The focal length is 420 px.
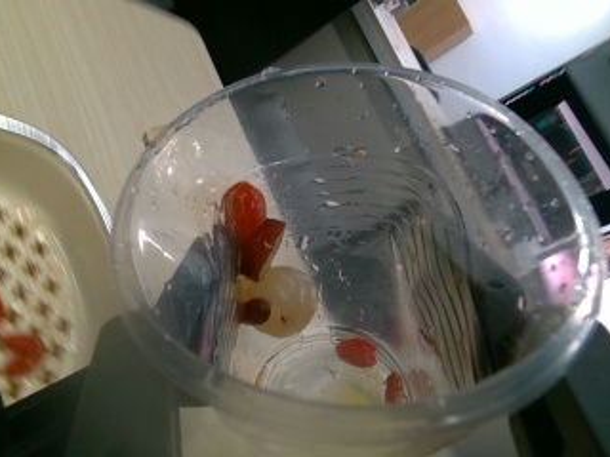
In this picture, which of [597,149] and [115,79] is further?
[597,149]

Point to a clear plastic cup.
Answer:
(355, 258)

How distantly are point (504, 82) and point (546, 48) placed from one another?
1.087 ft

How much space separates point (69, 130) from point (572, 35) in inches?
138.30

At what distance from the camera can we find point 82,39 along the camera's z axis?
41.8 centimetres

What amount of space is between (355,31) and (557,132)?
0.935 meters

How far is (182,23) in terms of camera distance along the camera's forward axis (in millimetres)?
590

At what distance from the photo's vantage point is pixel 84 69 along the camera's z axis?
403mm

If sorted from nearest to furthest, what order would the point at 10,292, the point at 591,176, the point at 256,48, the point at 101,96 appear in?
the point at 10,292, the point at 101,96, the point at 256,48, the point at 591,176

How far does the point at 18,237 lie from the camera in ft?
0.599

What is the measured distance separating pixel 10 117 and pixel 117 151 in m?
0.091

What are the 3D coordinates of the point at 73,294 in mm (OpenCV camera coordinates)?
(-109, 31, 191)

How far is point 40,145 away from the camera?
0.187 metres

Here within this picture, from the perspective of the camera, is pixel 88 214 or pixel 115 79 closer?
pixel 88 214

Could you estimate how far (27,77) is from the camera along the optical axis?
0.346 m

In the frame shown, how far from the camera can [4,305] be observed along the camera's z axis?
16.7 cm

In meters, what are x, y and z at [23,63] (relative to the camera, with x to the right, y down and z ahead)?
(-0.244, -0.143, 0.348)

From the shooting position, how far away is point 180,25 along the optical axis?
585mm
